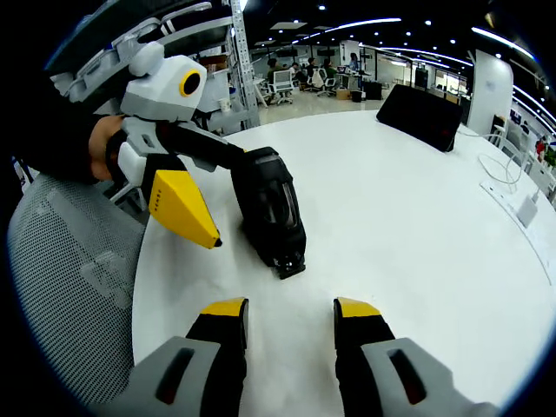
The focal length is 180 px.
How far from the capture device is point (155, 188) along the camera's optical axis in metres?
0.081

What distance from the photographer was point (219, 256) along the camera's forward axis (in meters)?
0.176

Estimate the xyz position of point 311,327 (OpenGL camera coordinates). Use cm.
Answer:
(2.0, -8.5, -11.9)

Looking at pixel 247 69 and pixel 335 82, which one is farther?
pixel 335 82

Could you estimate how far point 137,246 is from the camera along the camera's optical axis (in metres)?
0.209

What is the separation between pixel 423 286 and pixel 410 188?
5.68 inches

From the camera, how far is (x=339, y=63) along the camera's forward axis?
155.25 inches

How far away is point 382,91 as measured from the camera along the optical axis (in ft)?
12.211

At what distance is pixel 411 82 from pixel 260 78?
4.243 meters

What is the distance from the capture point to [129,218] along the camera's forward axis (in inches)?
8.25

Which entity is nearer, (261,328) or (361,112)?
(261,328)

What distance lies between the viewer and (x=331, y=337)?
4.34 inches

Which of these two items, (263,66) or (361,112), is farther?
(263,66)

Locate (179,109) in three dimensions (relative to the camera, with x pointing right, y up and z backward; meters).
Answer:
(-0.104, 0.103, -0.139)

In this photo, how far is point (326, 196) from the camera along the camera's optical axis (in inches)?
8.64

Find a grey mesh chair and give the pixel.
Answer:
(62, 286)

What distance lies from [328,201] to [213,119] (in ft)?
2.975

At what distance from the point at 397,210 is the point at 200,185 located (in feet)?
0.954
